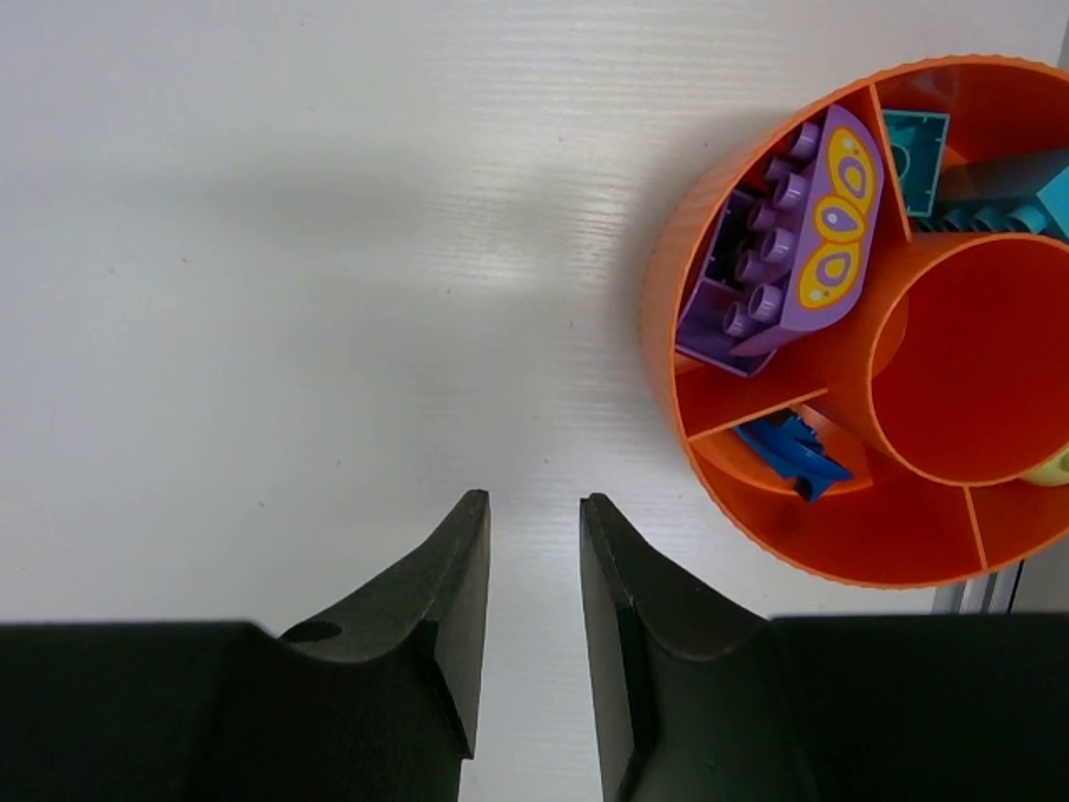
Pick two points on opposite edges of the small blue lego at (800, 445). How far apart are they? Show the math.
Physical size ≈ 2.0 cm
Edges: (775, 471), (814, 432)
Apparent size = √((814 - 775)² + (471 - 432)²) = 55 px
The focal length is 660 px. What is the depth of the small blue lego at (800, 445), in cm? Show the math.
Depth = focal length × physical size / apparent size = 660 × 2.0 / 55 = 24.0 cm
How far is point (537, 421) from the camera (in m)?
0.283
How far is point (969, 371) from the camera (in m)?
0.205
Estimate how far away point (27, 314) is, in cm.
27.0
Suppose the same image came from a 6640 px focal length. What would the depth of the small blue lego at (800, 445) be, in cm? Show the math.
Depth = focal length × physical size / apparent size = 6640 × 2.0 / 55 = 241.5 cm
